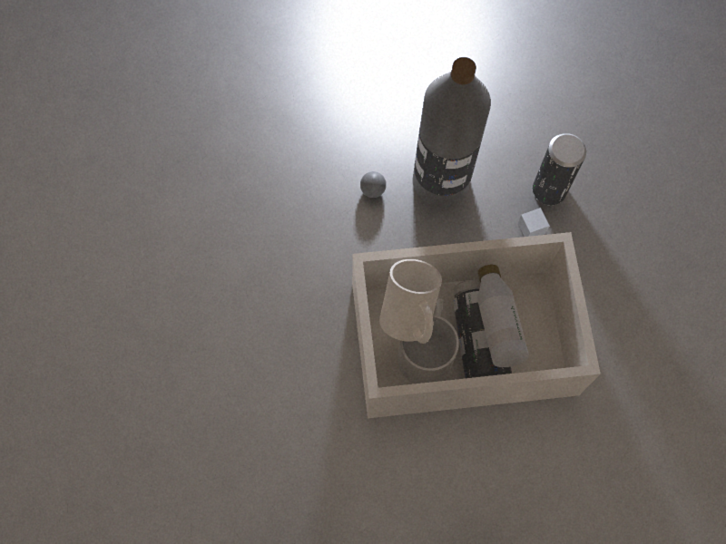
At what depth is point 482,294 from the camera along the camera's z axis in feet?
4.109

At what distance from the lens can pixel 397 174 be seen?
143.0cm

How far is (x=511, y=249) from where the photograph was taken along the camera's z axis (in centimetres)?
126.9

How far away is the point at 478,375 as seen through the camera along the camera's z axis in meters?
1.256

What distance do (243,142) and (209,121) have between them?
0.068m

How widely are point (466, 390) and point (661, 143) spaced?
550 millimetres

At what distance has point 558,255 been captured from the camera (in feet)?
4.251

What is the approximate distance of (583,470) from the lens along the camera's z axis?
1272 mm

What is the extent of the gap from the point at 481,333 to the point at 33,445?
0.634 meters

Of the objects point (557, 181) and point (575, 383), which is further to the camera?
point (557, 181)

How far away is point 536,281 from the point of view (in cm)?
136.7

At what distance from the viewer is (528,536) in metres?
1.240

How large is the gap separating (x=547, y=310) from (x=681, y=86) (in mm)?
452

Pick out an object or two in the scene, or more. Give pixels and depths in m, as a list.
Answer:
- block (534, 223): 1.369 m
- ball (373, 184): 1.381 m

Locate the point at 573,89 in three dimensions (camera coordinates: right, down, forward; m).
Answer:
(0.338, -0.293, 1.489)

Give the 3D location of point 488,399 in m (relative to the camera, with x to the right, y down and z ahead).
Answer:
(0.171, 0.174, 1.266)

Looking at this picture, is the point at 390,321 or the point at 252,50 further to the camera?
the point at 252,50

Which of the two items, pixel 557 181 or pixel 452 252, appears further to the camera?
pixel 557 181
